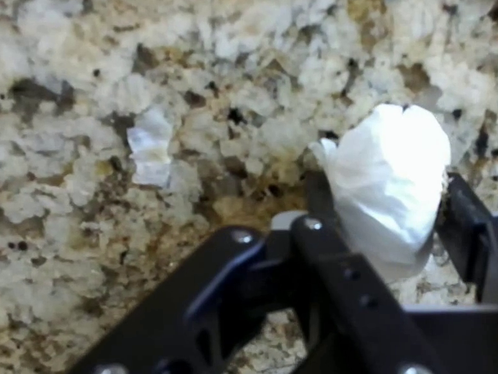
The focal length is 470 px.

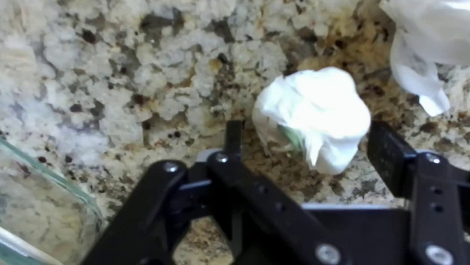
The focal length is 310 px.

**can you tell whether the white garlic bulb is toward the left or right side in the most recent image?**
right

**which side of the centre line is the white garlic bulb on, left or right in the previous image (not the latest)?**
right

